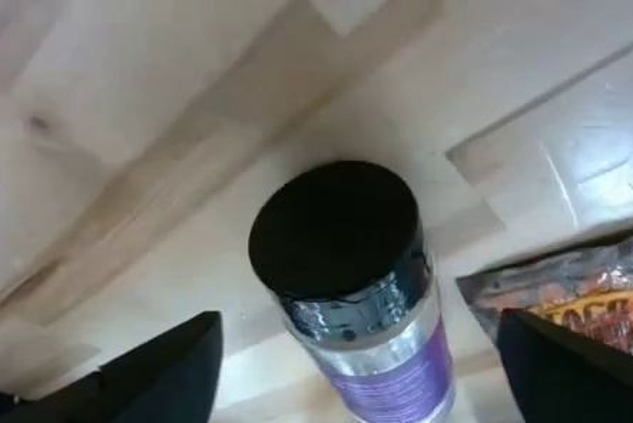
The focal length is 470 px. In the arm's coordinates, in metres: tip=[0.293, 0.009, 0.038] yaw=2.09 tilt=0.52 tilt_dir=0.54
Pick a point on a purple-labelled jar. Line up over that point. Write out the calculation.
Purple-labelled jar: pixel (353, 293)
Spot straight below the gripper: (372, 320)
Gap right in the image ≈ -0.005 m
Gap up in the image ≈ 0.011 m
Image right, in the arm's axes = (cos(yaw), sin(yaw)) = (cos(2.09), sin(2.09)) = (-0.496, 0.868)
Image up, in the arm's axes = (-sin(yaw), cos(yaw)) = (-0.868, -0.496)
Move = gap right × image right + gap up × image up = -0.005 × (-0.496, 0.868) + 0.011 × (-0.868, -0.496) = (-0.007, -0.010) m
New position = tip + move = (0.293, 0.009) + (-0.007, -0.010) = (0.286, -0.001) m
Distance to move = √((-0.007)² + (-0.010)²) = 0.012 m
Lined up before moving (within 0.02 m)? 0.012 < 0.02, so yes
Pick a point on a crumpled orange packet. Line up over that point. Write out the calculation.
Crumpled orange packet: pixel (603, 300)
Spot straight below the gripper: (372, 320)
Gap right in the image ≈ 0.094 m
Gap up in the image ≈ -0.051 m (as if seen from straight overhead; perspective puts the point's pixel above the landing spot)
Image right, in the arm's axes = (cos(yaw), sin(yaw)) = (cos(2.09), sin(2.09)) = (-0.496, 0.868)
Image up, in the arm's axes = (-sin(yaw), cos(yaw)) = (-0.868, -0.496)
Move = gap right × image right + gap up × image up = 0.094 × (-0.496, 0.868) + (-0.051) × (-0.868, -0.496) = (-0.002, 0.107) m
New position = tip + move = (0.293, 0.009) + (-0.002, 0.107) = (0.291, 0.116) m
Distance to move = √((-0.002)² + 0.107²) = 0.107 m
Lined up before moving (within 0.02 m)? 0.107 ≥ 0.02, so no
